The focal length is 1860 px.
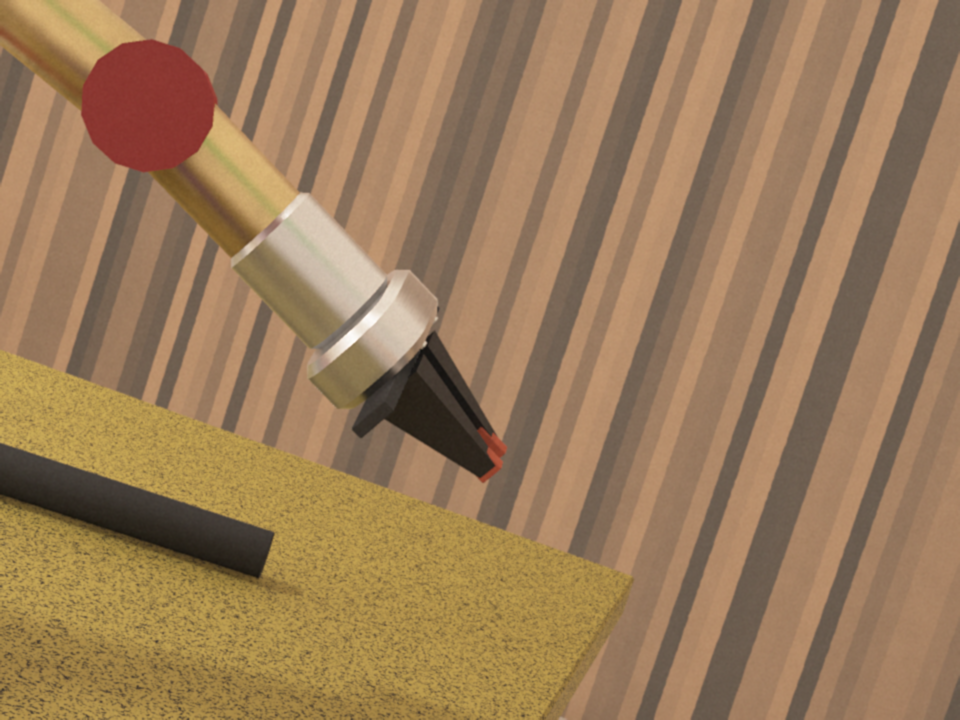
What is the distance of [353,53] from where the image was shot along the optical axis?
11.792ft

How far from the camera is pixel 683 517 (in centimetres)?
332.9

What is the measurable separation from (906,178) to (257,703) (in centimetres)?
263.5

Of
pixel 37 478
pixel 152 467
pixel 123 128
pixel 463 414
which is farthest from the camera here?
pixel 152 467

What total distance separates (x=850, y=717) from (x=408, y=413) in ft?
8.40

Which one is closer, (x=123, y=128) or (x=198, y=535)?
(x=123, y=128)

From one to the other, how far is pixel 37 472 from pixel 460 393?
0.795 ft

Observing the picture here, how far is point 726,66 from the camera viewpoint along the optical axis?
10.932 ft

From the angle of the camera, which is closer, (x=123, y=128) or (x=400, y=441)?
(x=123, y=128)

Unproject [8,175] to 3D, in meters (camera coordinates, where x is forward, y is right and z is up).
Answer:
(3.864, -0.977, 0.382)

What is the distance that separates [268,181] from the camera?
2.618ft

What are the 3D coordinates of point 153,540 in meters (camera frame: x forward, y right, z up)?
(0.946, -0.166, -0.092)

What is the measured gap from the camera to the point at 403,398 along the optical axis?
2.647ft

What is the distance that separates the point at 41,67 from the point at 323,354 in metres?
0.17

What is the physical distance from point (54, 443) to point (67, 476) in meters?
0.19

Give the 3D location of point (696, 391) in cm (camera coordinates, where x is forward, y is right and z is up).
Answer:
(332.9, 38.7, -5.6)

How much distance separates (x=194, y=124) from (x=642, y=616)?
266.4 cm

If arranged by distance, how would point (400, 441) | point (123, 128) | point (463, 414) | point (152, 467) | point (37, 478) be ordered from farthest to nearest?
point (400, 441), point (152, 467), point (37, 478), point (463, 414), point (123, 128)

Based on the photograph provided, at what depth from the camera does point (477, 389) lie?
3.48 m

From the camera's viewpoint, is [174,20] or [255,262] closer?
[255,262]

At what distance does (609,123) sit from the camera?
3406 millimetres

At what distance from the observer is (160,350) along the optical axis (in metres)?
3.72

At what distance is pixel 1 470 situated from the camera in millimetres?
940
